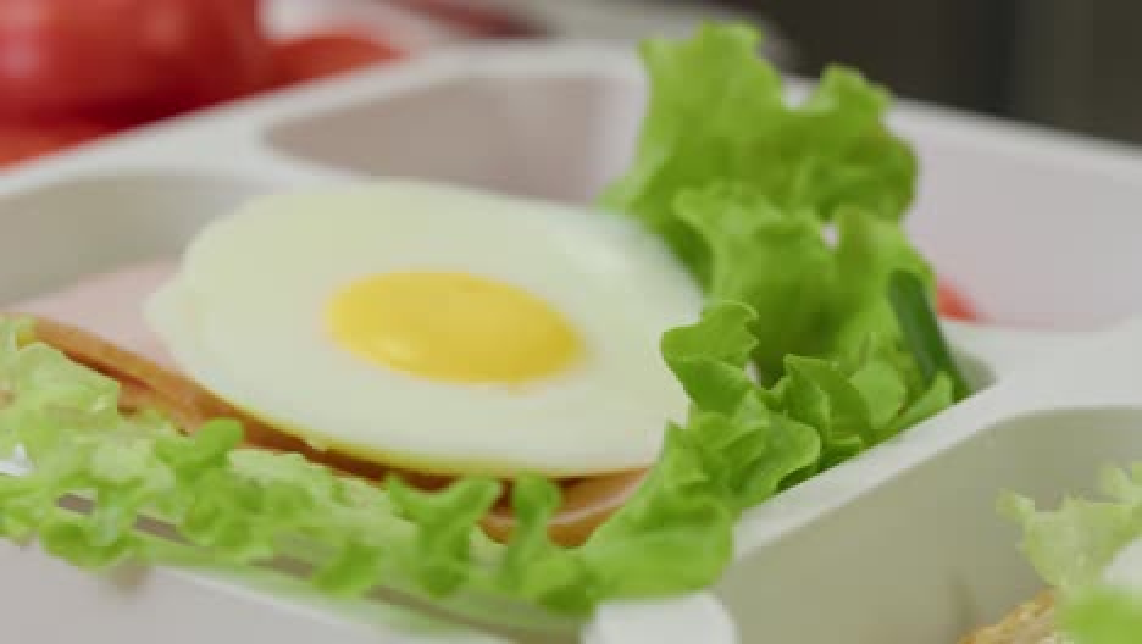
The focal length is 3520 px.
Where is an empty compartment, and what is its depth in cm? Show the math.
Location: (484, 132)
Edge pixels: (269, 137), (635, 128)
Apparent span = √((635 - 269)² + (137 - 128)²) = 366 px
Physical span ≈ 8.0 cm
Distance from the camera = focal length · physical span / apparent span = 3520 · 8.0 / 366 = 76.9 cm
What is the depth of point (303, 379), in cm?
56.1
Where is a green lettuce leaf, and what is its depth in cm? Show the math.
Location: (757, 140)
Edge pixels: (642, 130), (913, 157)
Apparent span = √((913 - 642)² + (157 - 130)²) = 272 px
Physical span ≈ 4.9 cm
Distance from the camera = focal length · physical span / apparent span = 3520 · 4.9 / 272 = 63.4 cm
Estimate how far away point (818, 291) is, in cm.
60.1
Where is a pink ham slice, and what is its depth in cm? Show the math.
Location: (111, 308)
Edge pixels: (3, 308), (140, 313)
Apparent span = √((140 - 3)² + (313 - 308)²) = 137 px
Physical span ≈ 2.4 cm
Distance from the camera = focal length · physical span / apparent span = 3520 · 2.4 / 137 = 61.7 cm
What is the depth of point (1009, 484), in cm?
55.7
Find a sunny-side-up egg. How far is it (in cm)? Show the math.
Location: (435, 328)
Edge pixels: (152, 298), (660, 357)
Apparent span = √((660 - 152)² + (357 - 298)²) = 511 px
Physical span ≈ 8.5 cm
Distance from the camera = focal length · physical span / apparent span = 3520 · 8.5 / 511 = 58.6 cm
